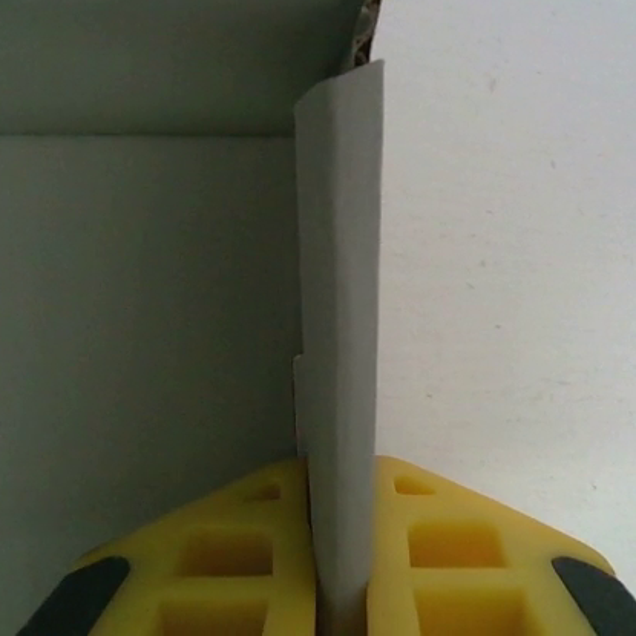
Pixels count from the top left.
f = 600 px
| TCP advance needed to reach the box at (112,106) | 2.1 cm |
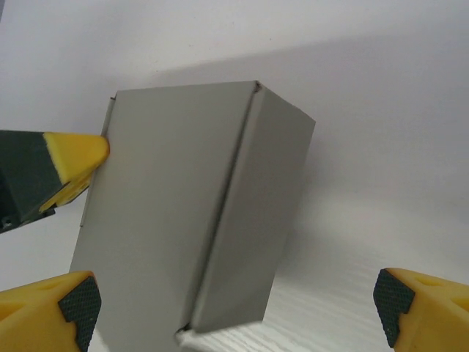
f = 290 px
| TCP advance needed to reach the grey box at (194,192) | 3.5 cm |
